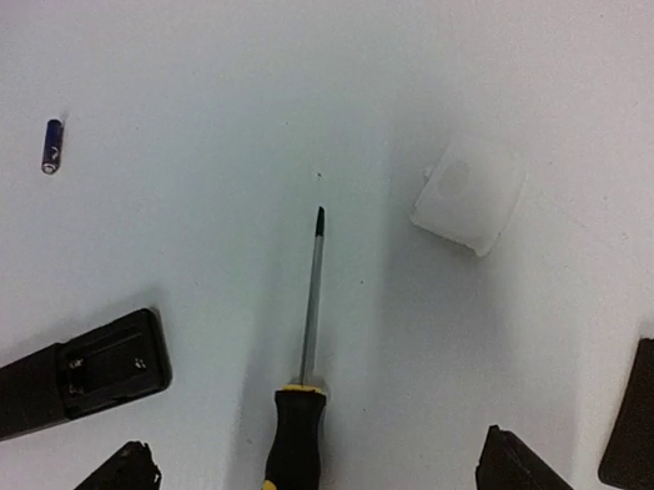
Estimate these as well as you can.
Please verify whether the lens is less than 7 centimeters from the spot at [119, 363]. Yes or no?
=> no
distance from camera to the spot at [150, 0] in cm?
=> 29.5 centimeters
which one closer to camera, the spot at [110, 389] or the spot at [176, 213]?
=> the spot at [110, 389]
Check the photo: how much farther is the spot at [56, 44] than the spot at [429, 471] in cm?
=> 17.6 centimeters
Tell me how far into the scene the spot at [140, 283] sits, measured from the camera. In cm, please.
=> 19.0 centimeters
